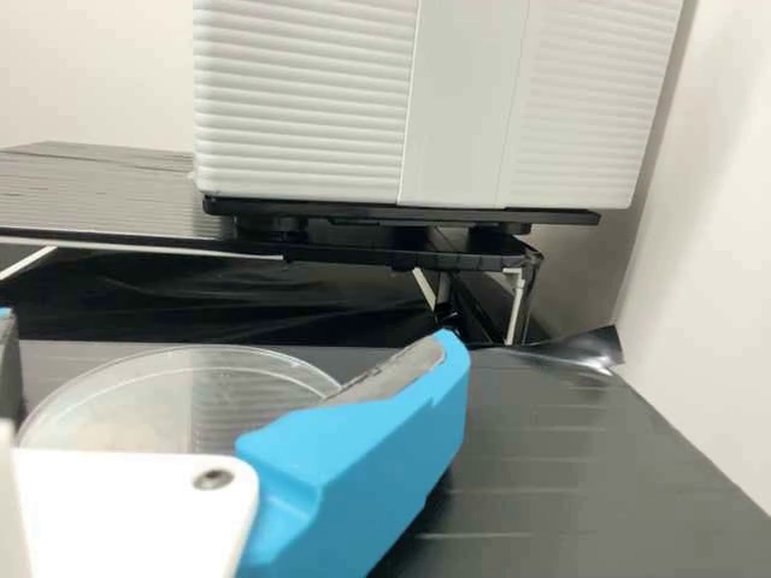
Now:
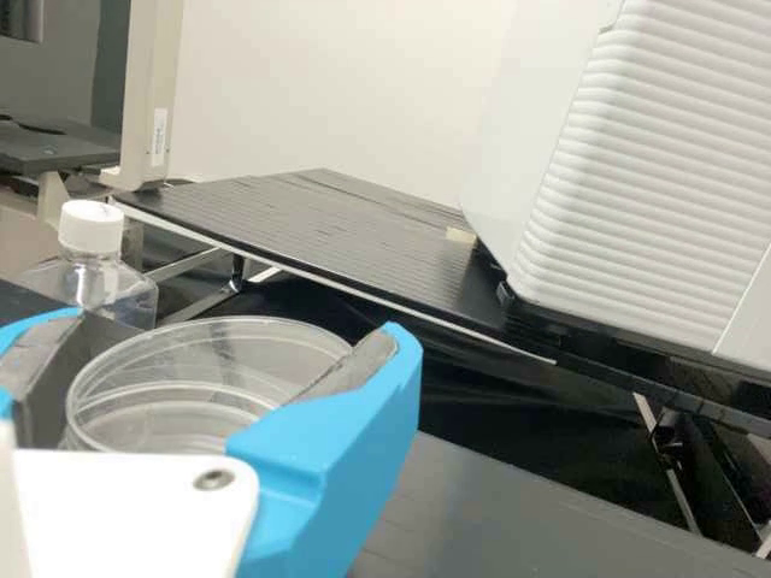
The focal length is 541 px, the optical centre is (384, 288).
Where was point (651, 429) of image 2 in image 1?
[432, 307]
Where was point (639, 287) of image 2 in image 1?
[311, 154]
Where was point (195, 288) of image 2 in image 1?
out of view
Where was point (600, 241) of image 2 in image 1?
[257, 114]
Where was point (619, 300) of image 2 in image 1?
[298, 171]
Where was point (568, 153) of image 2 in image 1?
[194, 27]
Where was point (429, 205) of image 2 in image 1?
[185, 156]
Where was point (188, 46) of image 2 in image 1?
out of view
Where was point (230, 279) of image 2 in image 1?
out of view
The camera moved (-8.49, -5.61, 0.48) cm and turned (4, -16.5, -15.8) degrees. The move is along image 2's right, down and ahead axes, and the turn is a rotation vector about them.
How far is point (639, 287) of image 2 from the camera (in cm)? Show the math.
Match in image 1: (311, 154)
Lens distortion: small
Without the rotation = (311, 154) rotated by (-4, 16.5, 15.8) degrees = (500, 199)
Parallax in x = 500 - 639 = -139 px
Pixels from centre = 500 - 384 = 116 px
Depth = (focal length * move right - pixels from centre * move ahead) / parallax = (541 * (-8.49) - 116 * 0.48) / (-139) = (-4593.09 - 55.68) / (-139) = -4648.77 / (-139) = 33.4 cm
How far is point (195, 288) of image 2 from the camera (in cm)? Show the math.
Match in image 1: out of view, so can't triangulate
Depth by eye ≈ 81.1 cm
